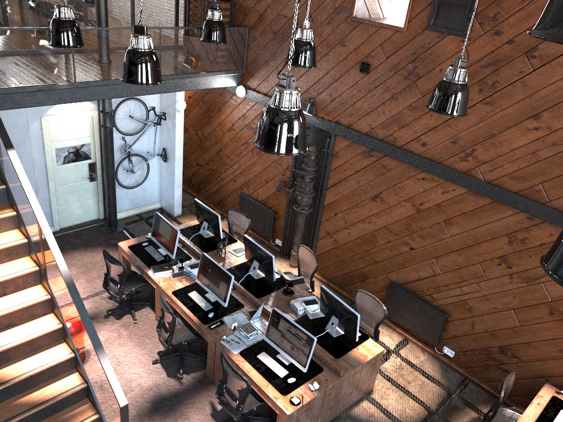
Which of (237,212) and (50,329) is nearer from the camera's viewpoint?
(50,329)

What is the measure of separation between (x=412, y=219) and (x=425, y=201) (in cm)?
37

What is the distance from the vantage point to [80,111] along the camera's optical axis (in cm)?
870

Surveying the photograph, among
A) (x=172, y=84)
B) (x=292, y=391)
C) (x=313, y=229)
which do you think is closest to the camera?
(x=292, y=391)

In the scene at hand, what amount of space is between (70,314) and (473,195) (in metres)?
5.07

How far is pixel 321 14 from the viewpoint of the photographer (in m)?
7.44

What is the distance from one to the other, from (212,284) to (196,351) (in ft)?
3.38

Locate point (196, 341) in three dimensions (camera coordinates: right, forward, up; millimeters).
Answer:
(-1241, 7125, -1908)

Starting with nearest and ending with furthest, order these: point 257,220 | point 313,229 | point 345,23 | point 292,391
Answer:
point 292,391 → point 345,23 → point 313,229 → point 257,220

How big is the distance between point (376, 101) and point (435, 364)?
4014 millimetres

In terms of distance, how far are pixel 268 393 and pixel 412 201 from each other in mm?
3401

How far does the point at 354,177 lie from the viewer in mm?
7779

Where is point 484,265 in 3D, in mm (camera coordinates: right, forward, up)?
(2724, 6556, -736)

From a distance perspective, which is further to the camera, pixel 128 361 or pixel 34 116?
pixel 34 116

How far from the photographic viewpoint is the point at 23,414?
4775mm

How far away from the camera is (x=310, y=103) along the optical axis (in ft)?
26.3

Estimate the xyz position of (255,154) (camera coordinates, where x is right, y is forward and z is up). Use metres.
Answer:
(-0.49, 9.37, 1.08)

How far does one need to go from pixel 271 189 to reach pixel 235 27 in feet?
9.74

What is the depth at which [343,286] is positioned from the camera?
28.1 feet

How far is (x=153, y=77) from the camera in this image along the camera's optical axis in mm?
5106

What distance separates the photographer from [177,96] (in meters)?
9.14

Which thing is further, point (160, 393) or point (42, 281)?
point (160, 393)

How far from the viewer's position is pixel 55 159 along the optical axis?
344 inches
